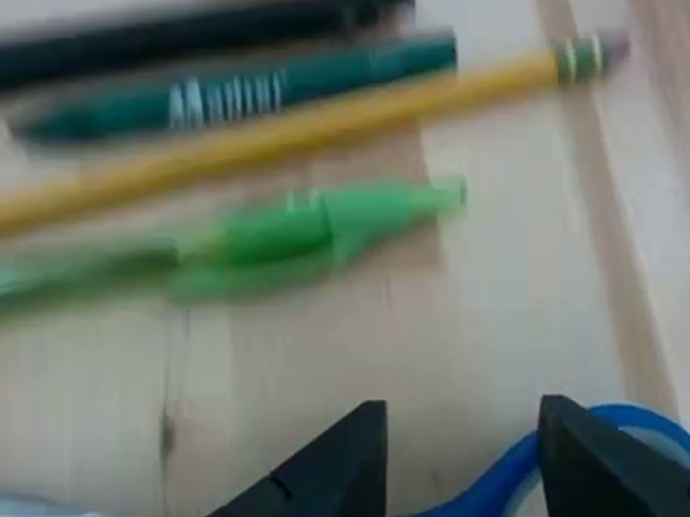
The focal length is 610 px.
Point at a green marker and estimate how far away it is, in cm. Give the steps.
Pixel: (195, 102)
Edges: (19, 136), (454, 55)
Size in pixels = √((454 − 19)² + (136 − 55)²) = 442 px
Physical size ≈ 7.9 cm
Depth = focal length × physical size / size in pixels = 610 × 7.9 / 442 = 10.9 cm
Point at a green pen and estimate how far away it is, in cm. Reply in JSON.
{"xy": [287, 242], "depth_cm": 10.6}
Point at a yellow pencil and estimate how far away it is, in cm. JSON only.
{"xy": [342, 119], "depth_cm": 11.3}
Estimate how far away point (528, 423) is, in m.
0.106
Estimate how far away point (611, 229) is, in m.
0.121
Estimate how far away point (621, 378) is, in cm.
11.5
